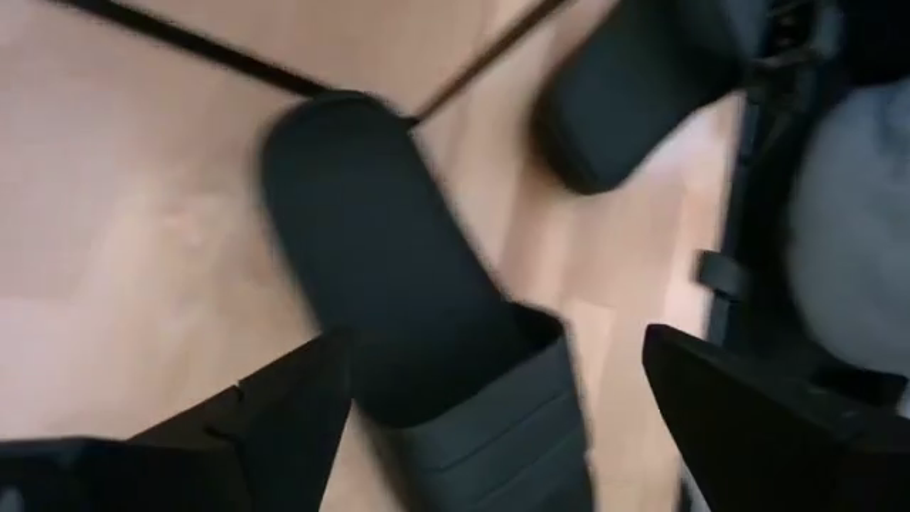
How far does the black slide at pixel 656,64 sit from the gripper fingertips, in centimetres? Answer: 26.4 cm.
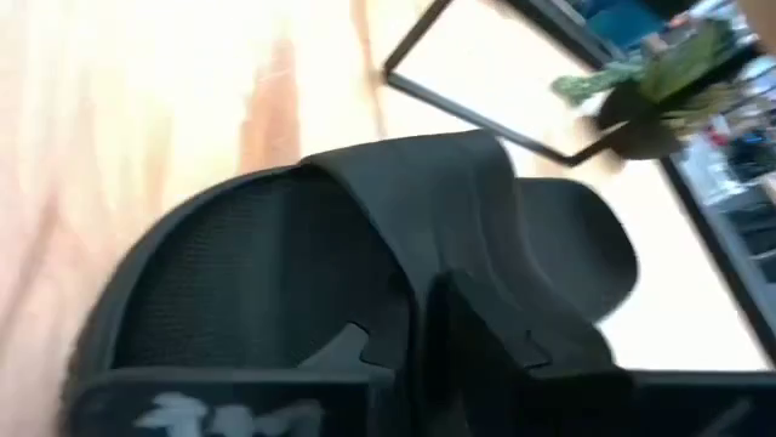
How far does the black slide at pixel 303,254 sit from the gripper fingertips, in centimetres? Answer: 3.6 cm.
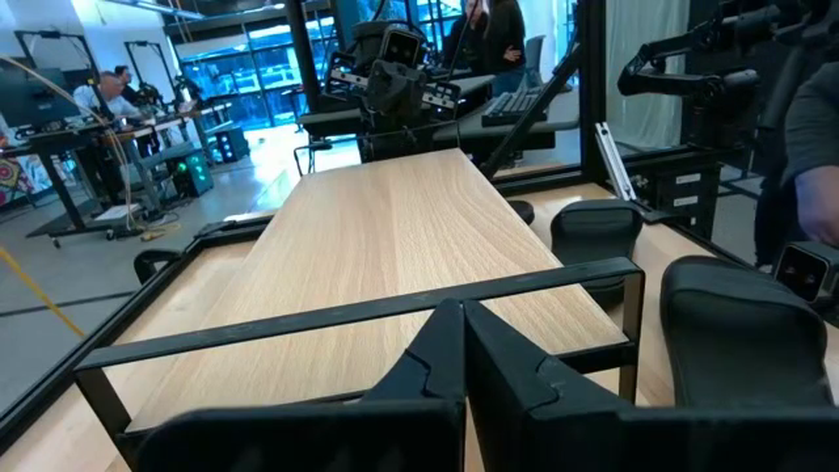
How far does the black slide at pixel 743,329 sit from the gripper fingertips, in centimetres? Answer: 30.7 cm.
